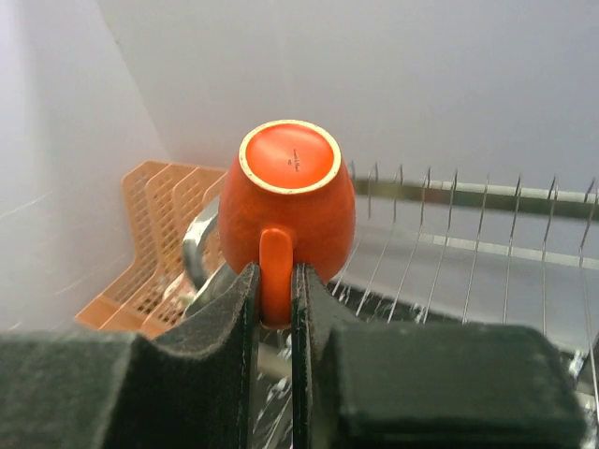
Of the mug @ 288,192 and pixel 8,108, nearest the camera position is the mug @ 288,192.
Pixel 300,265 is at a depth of 136 mm.
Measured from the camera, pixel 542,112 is 450 mm away.
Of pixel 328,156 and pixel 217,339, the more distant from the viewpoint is pixel 328,156.
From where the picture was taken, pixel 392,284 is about 752 mm away.
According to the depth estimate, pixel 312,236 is 137 mm from the camera.
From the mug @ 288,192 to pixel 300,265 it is 28 mm.
